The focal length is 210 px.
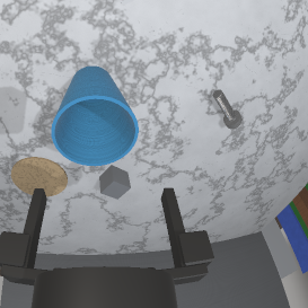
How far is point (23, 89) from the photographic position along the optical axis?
22.0 centimetres

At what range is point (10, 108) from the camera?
0.756 feet

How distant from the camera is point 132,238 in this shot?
1.858 feet

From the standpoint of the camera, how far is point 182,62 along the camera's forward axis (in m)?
0.258

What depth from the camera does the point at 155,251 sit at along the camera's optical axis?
0.680 meters

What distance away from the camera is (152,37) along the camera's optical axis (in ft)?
0.740

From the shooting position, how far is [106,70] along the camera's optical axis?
239 mm

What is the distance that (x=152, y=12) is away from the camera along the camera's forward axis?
0.673 feet

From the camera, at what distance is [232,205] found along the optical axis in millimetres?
576

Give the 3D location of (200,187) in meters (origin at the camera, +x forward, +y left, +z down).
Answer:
(0.462, -0.105, 0.074)

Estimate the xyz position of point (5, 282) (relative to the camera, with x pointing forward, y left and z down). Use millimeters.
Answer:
(429, 407, 392)
